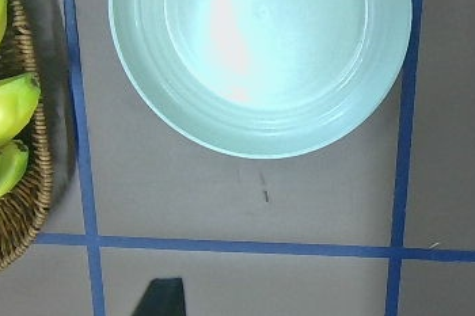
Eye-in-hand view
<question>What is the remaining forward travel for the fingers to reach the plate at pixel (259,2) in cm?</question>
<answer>Around 28.6 cm forward.</answer>
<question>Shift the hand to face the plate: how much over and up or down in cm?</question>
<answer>The move is 6.5 cm left and 7.1 cm up.</answer>
